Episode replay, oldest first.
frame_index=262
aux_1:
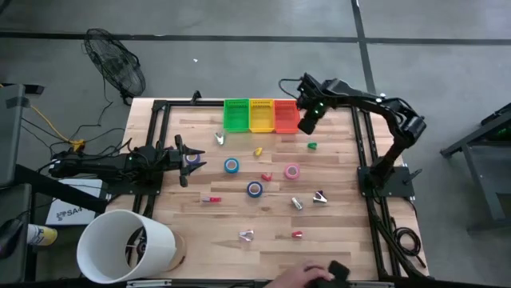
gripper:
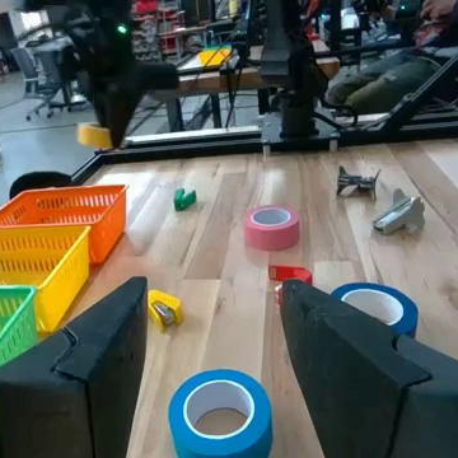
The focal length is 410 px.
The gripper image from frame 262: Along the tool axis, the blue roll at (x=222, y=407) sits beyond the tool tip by 11.4 cm.
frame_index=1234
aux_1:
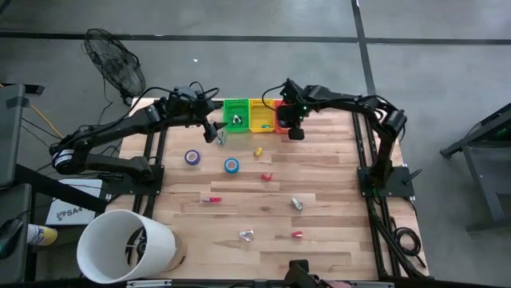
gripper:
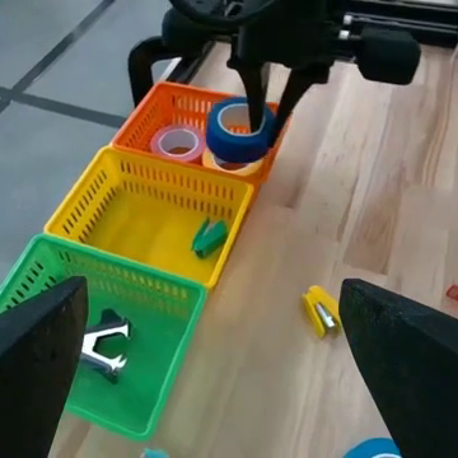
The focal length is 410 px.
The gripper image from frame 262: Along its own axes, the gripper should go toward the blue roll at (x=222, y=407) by 1.8 cm right and 14.1 cm down.
